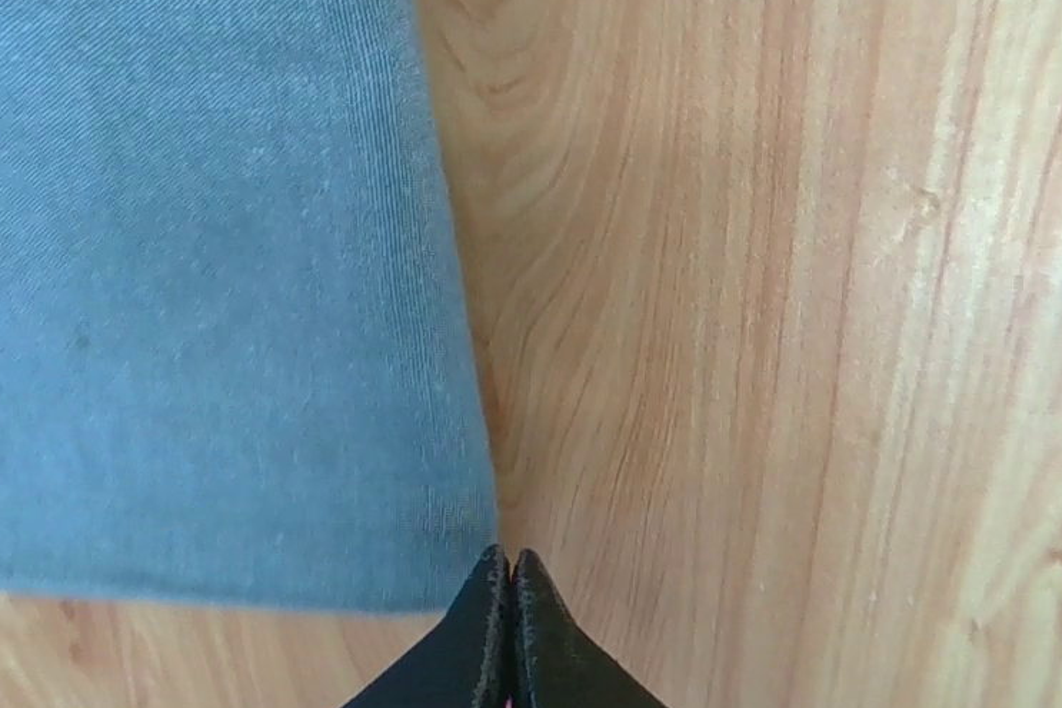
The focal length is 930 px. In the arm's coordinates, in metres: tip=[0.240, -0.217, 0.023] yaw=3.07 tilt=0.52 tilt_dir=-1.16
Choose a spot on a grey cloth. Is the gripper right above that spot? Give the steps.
Grey cloth: at (29, 341)
Where the gripper would land: (537, 527)
Error right in the picture ≈ -0.095 m
Error up in the picture ≈ 0.028 m
Picture right, in the arm's axes = (cos(yaw), sin(yaw)) = (cos(3.07), sin(3.07)) = (-0.997, 0.072)
Picture up, in the arm's axes = (-sin(yaw), cos(yaw)) = (-0.072, -0.997)
Move = error right × picture right + error up × picture up = -0.095 × (-0.997, 0.072) + 0.028 × (-0.072, -0.997) = (0.093, -0.035) m
New position = tip + move = (0.240, -0.217) + (0.093, -0.035) = (0.333, -0.252) m
Length of the move = √(0.093² + (-0.035)²) = 0.099 m
Lined up (within 0.02 m)? 0.099 ≥ 0.02, so no
